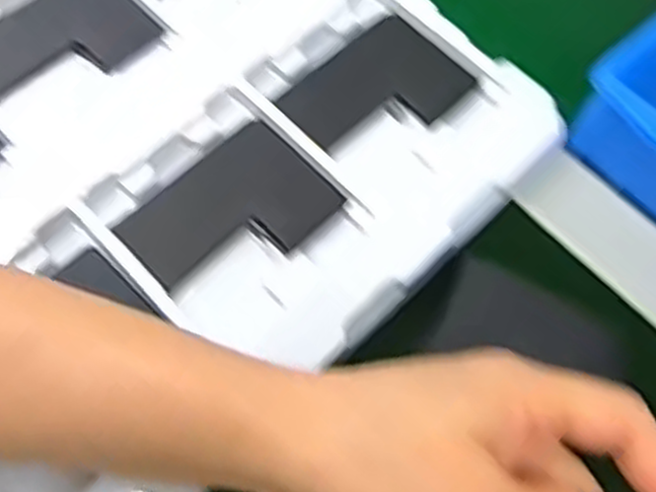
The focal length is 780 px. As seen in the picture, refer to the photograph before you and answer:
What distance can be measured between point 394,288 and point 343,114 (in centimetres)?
9.3

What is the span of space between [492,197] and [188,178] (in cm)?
14.2

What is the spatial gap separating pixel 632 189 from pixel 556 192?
38mm

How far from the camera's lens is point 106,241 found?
0.35 metres

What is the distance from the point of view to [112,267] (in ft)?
1.14

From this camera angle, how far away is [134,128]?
1.210ft

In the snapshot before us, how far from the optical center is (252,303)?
0.35m

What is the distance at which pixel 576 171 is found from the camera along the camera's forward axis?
40.4cm

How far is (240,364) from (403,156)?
165mm

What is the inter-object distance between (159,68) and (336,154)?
0.10 metres

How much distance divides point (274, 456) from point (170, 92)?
0.664 ft

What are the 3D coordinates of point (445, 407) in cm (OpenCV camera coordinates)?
(3.4, 4.7, 25.3)

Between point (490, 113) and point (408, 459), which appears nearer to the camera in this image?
point (408, 459)

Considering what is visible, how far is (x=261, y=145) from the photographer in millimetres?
377

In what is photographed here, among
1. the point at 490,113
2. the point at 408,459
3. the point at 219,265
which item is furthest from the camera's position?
the point at 490,113

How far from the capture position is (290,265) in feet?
1.17

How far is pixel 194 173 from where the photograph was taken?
14.47 inches

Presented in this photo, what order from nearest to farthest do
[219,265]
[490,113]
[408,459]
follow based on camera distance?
[408,459] → [219,265] → [490,113]

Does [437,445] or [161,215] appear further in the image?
[161,215]

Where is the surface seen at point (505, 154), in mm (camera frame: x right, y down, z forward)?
(83, -45, 383)

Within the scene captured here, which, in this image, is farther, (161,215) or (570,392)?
(161,215)

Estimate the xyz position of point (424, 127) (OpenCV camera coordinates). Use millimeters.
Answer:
(47, -59, 392)

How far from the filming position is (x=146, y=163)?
0.36 metres
